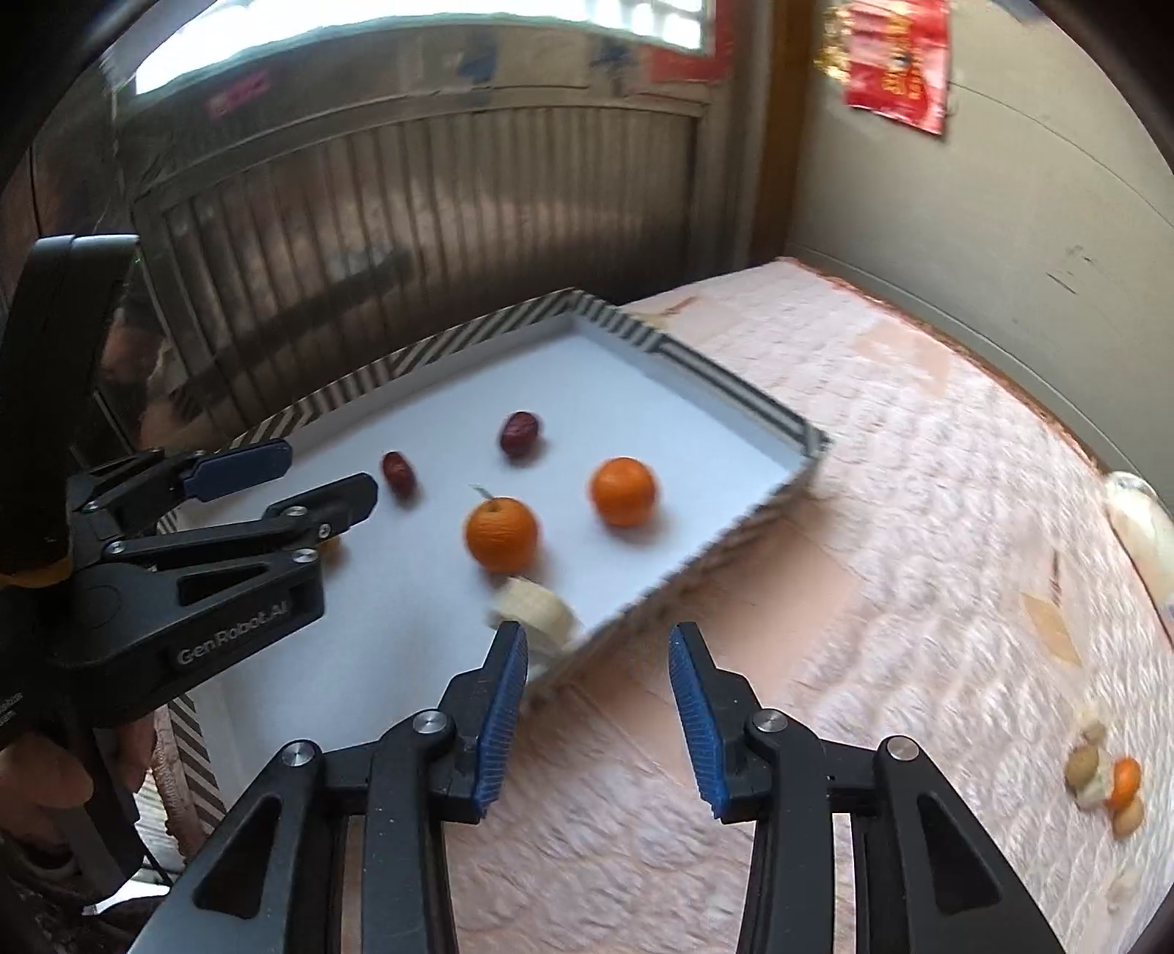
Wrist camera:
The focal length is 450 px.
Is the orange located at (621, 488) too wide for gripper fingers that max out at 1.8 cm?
Yes
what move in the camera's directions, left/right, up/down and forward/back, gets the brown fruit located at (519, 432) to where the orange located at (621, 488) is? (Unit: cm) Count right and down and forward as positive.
[+5, +3, -4]
